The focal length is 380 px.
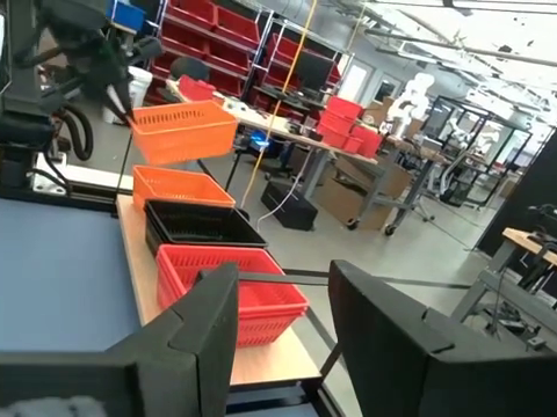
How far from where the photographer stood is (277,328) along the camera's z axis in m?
0.423

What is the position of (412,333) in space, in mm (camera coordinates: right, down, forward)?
(23, 21, 66)

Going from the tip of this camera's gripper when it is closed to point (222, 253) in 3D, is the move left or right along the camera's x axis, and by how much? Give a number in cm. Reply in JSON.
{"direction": "left", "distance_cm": 7.1}

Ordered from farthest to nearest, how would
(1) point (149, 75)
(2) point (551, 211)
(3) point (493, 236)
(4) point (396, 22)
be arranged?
(4) point (396, 22) > (3) point (493, 236) > (1) point (149, 75) > (2) point (551, 211)

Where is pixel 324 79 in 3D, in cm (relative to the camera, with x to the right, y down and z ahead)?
(43.7, -126.7, 372.6)

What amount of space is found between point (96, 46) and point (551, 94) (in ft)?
18.209

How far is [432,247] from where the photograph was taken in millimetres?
4014

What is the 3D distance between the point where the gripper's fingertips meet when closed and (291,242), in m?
2.655

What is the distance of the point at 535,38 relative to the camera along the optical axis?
4.409 m

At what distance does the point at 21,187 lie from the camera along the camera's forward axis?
0.555 m

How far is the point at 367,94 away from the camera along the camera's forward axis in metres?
4.974

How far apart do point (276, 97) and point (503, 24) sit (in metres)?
2.961

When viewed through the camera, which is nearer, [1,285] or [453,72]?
[1,285]

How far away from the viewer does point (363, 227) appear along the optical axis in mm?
3629

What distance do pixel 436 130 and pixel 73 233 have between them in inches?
206.72

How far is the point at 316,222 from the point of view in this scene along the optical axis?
328.5 cm

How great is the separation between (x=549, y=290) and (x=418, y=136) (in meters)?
1.556

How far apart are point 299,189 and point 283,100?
2.723ft

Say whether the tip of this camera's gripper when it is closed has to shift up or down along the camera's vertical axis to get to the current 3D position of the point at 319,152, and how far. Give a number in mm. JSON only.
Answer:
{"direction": "up", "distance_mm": 486}

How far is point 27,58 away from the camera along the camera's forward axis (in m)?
0.495

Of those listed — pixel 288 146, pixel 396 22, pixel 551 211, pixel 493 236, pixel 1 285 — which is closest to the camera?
pixel 1 285

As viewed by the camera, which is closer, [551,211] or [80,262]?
[80,262]

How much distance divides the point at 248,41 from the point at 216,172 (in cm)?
138.5

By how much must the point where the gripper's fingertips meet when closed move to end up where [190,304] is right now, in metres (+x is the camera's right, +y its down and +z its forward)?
(-0.018, 0.000, -0.036)

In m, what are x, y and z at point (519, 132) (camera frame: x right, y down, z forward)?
(2.970, -0.944, 4.908)

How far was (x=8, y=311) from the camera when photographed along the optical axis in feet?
1.228

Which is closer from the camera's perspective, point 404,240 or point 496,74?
point 404,240
